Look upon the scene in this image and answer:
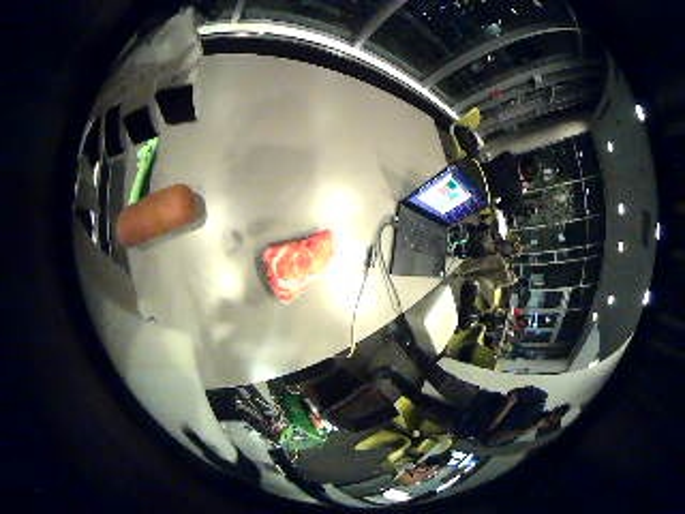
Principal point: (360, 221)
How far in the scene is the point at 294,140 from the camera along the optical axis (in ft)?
1.247

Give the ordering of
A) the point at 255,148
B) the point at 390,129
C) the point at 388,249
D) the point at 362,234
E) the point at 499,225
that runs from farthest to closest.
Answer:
the point at 499,225 > the point at 390,129 > the point at 388,249 > the point at 362,234 > the point at 255,148

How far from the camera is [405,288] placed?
1.756ft

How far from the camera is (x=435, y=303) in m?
1.191

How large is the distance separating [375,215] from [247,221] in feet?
1.167

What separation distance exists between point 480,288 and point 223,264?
3.437 metres

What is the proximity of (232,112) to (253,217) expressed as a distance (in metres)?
0.280

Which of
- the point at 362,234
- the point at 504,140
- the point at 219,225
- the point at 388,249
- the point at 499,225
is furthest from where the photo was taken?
the point at 504,140

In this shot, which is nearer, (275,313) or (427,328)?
(275,313)

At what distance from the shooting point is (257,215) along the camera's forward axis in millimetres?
310

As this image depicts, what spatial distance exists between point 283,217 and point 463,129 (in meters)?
2.246

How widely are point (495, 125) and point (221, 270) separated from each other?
514.1 centimetres

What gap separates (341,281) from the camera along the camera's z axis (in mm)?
402

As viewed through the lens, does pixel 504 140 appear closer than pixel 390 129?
No

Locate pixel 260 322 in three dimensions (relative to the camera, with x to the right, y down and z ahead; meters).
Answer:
(-0.228, 0.234, 0.267)

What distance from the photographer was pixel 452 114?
7.799 ft

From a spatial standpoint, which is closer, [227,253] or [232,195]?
[227,253]

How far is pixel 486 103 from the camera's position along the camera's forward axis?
2365mm

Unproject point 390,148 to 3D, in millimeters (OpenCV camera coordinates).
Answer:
(103, -260, 604)

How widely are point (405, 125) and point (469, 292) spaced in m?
2.536

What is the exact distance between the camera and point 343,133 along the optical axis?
47.9 centimetres

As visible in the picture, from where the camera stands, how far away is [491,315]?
2.098 metres

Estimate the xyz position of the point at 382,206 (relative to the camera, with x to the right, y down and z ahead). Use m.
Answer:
(0.059, -0.027, 0.529)
